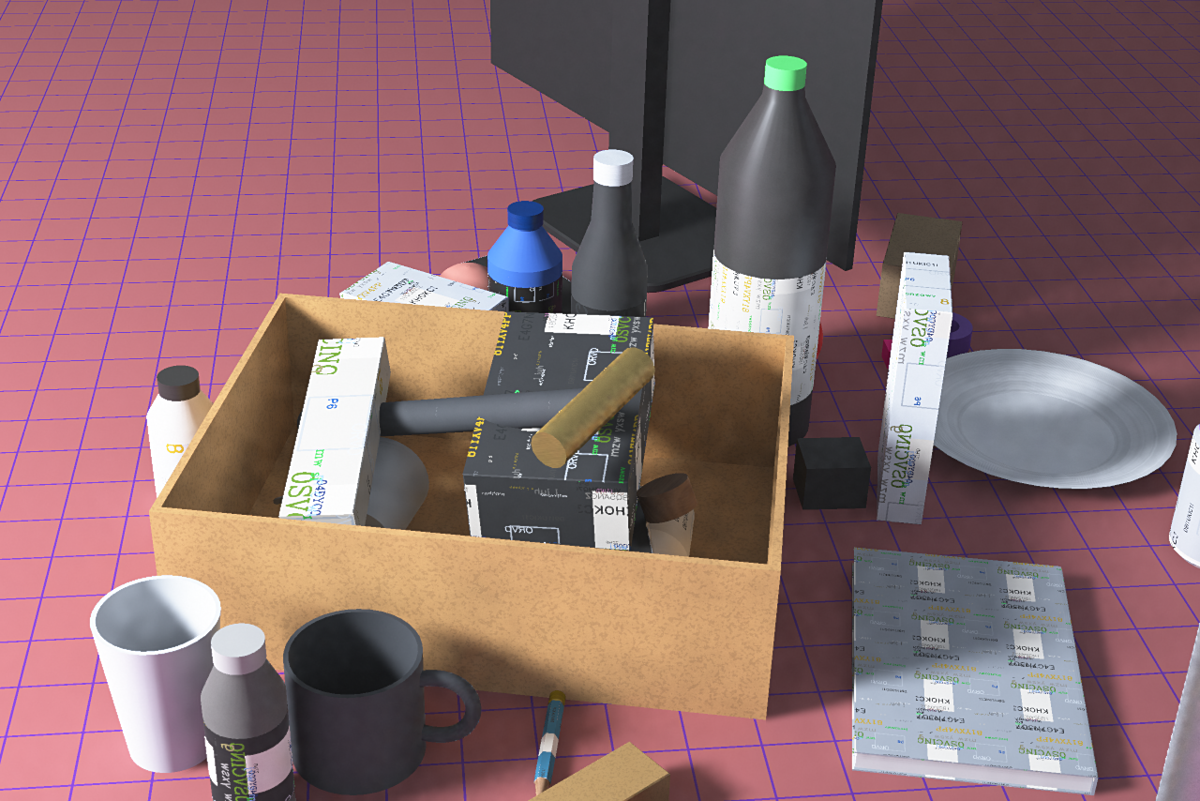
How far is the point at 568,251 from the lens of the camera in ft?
5.607

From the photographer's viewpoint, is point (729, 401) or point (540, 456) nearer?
point (540, 456)

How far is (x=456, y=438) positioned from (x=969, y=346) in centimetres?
47.9

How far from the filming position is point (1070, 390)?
1491 mm

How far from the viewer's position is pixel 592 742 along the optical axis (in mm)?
1115

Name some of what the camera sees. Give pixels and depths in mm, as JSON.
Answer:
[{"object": "bottle", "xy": [775, 227], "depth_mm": 1309}]

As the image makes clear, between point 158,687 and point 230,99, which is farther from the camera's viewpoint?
point 230,99

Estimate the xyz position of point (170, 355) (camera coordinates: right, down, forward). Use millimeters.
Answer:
(-372, -39, 1517)

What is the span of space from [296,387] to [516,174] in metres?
0.536

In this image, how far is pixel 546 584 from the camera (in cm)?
110.2

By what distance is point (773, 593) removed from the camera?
108.4 cm

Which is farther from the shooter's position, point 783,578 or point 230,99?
point 230,99

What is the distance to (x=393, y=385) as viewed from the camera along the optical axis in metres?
1.390

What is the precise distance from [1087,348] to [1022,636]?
456mm

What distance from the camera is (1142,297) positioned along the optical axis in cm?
165.8

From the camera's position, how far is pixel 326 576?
44.11 inches

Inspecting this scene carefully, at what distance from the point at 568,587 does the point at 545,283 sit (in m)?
0.422

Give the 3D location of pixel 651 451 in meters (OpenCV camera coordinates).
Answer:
(0.041, 0.041, 1.392)
